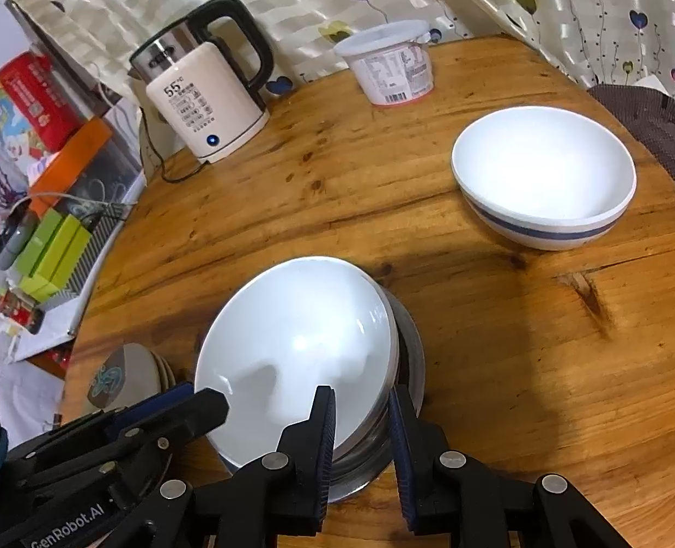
In camera coordinates, the spot at (259, 139) has a depth of 18.6 inches.
The front-to-back separation from the spot at (502, 115) back to the spot at (135, 327) is 5.9 inches.
Between the spot at (488, 155) and the spot at (502, 115), the distance is 1.4 inches.
Relative to the spot at (488, 155), the spot at (125, 301) is further back by 7.8 inches.
The z-distance from the camera to the spot at (159, 461) is 4.1 inches.
